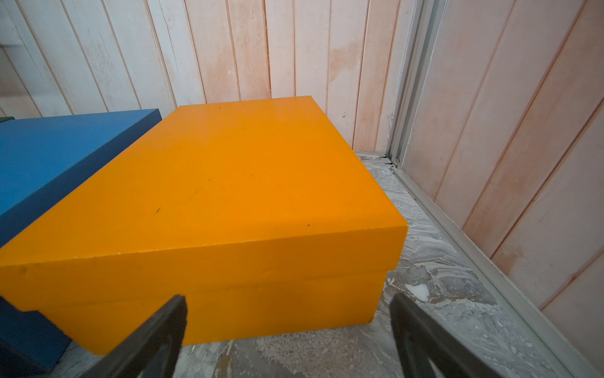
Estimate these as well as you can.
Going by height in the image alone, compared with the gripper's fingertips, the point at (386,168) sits higher.
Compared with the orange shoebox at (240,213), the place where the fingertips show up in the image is lower.
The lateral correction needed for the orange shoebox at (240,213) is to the left.
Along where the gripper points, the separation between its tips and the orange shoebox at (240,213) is 0.06 meters.
